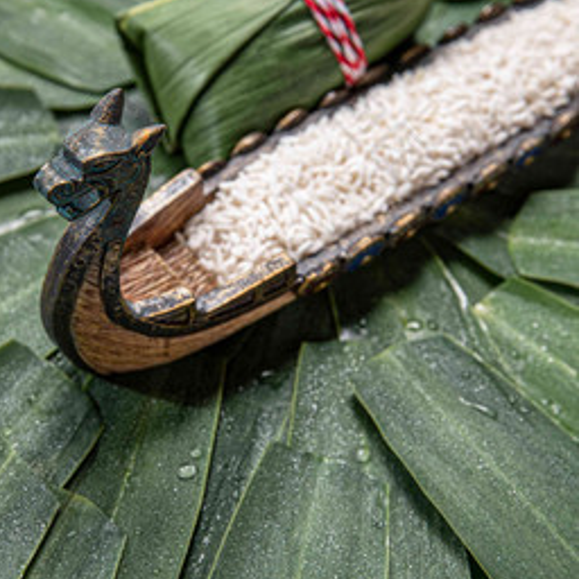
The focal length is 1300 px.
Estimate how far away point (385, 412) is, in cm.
34.9
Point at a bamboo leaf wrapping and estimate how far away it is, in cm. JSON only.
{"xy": [274, 32], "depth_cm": 39.0}
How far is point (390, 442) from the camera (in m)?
0.343
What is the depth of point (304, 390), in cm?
36.2
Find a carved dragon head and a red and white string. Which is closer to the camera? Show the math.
Carved dragon head: at (98, 161), depth ≈ 31.2 cm
Red and white string: at (324, 7), depth ≈ 39.2 cm
Compare the depths: 31.2 < 39.2
Closer: carved dragon head
